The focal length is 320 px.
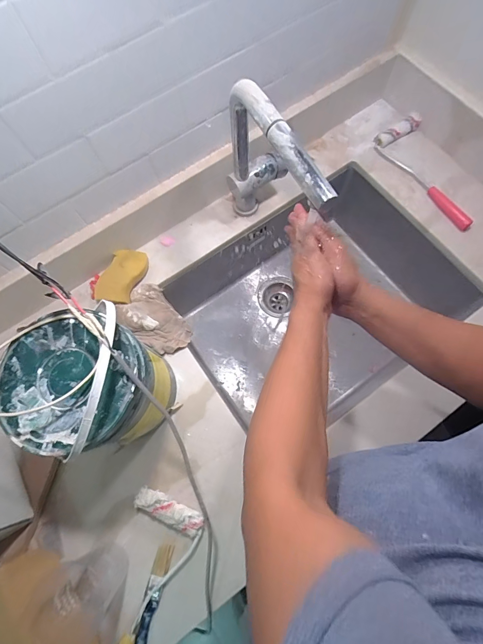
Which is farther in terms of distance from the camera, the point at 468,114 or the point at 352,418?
the point at 468,114

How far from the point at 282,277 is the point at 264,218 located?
0.798ft

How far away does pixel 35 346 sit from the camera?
398 mm

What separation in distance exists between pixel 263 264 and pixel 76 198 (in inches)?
19.58

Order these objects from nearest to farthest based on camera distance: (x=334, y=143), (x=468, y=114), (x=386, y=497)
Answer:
(x=386, y=497)
(x=468, y=114)
(x=334, y=143)

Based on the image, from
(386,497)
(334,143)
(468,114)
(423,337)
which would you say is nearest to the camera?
(386,497)

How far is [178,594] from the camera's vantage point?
49.0 cm

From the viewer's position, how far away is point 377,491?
1.012ft

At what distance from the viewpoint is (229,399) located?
78.4cm

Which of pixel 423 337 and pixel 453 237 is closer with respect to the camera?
pixel 423 337

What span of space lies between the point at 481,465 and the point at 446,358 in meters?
0.189

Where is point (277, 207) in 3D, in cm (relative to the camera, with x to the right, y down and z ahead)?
(7.6, -24.0, 67.4)

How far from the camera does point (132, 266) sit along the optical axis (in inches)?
24.72

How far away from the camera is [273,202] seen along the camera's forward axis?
70.1 cm

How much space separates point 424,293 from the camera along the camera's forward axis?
78.3 centimetres

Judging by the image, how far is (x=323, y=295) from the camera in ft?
1.318

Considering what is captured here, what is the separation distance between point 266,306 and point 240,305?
0.073 metres

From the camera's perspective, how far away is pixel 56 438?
365 millimetres

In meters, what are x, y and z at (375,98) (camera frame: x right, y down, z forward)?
(0.301, -0.502, 0.718)

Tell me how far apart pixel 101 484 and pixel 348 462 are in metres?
0.413

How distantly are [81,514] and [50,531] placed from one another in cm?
5.8

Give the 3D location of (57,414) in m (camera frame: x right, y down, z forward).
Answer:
(-0.215, 0.109, 0.375)
